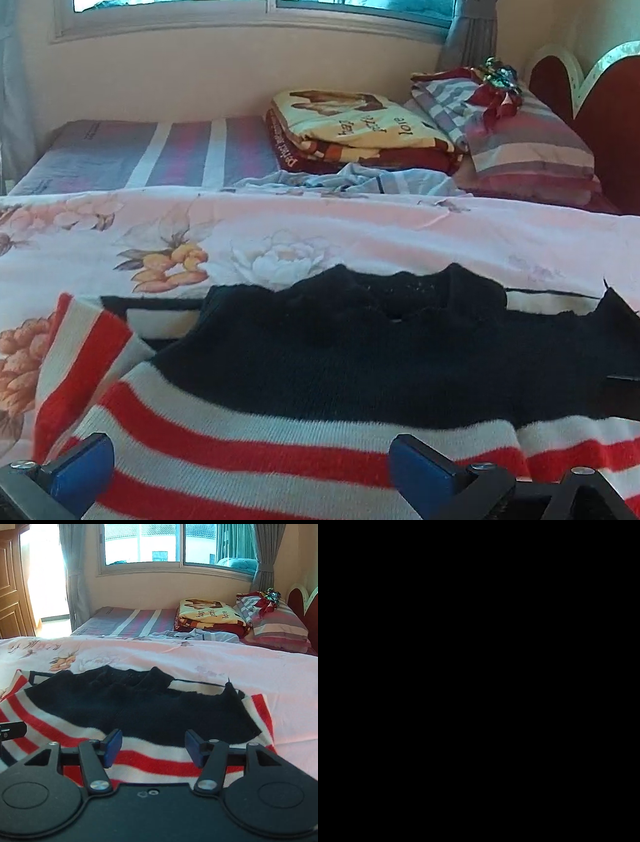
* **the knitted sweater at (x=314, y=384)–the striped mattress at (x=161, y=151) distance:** 1.30m
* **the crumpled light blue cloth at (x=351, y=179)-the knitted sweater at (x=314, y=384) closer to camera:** the knitted sweater
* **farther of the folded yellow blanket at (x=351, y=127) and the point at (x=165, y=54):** the point at (x=165, y=54)
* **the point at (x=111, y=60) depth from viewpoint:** 1.52m
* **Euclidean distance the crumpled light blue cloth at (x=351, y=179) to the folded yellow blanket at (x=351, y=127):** 0.35m
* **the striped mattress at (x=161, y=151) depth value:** 1.36m
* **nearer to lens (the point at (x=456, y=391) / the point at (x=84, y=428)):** the point at (x=84, y=428)
